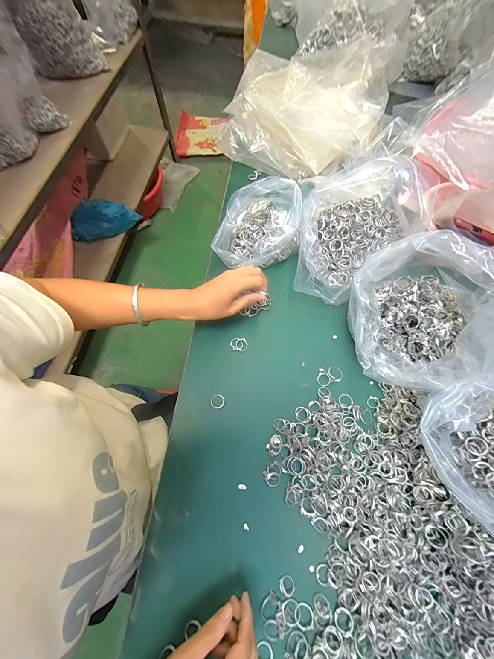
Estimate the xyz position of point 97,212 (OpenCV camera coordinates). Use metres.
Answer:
(-0.613, -0.480, 1.009)

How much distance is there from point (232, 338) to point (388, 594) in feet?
1.207

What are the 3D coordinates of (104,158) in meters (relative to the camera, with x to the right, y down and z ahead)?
(-0.709, -0.849, 1.222)

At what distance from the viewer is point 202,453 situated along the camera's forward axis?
35.2 centimetres

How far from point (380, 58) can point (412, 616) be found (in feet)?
3.349

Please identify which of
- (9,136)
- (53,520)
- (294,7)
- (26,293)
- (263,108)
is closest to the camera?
(53,520)

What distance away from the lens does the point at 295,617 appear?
0.946 feet

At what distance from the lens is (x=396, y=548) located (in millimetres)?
289

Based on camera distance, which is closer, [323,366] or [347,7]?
[323,366]

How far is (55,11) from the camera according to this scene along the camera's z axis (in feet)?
2.290

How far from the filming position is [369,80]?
600 millimetres

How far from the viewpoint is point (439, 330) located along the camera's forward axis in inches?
13.00

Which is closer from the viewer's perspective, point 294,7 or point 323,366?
point 323,366

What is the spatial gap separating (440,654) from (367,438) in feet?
0.769

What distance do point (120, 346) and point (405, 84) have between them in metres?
1.354

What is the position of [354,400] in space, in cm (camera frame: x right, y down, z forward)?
(16.7, 11.0, 38.3)

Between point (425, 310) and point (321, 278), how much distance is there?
0.165 m

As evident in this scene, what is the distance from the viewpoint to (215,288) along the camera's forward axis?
0.344 meters

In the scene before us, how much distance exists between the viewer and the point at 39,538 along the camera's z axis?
0.163 metres

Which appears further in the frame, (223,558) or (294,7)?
(294,7)

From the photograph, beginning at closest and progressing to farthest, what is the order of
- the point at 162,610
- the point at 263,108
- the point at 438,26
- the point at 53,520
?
the point at 53,520 < the point at 162,610 < the point at 263,108 < the point at 438,26

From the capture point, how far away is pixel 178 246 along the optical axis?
1.306 meters

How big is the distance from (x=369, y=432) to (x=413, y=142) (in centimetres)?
51.4
